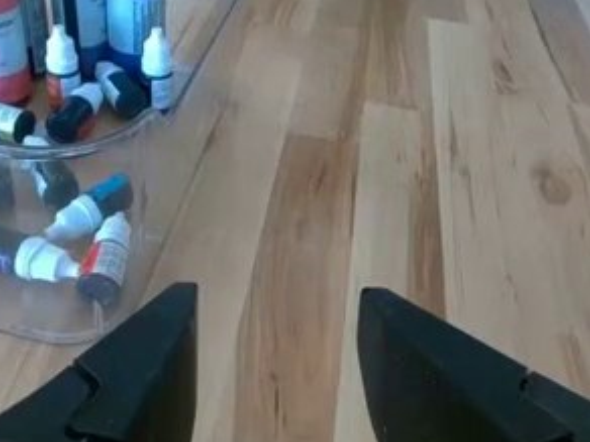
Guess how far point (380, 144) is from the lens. Around 39.3 cm
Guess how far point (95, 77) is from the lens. Around 38.1 cm
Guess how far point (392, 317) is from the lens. Around 9.4 cm
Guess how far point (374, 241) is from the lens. Around 32.8 cm
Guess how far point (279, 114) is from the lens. Around 40.4 cm
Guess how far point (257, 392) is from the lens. Around 25.5 cm
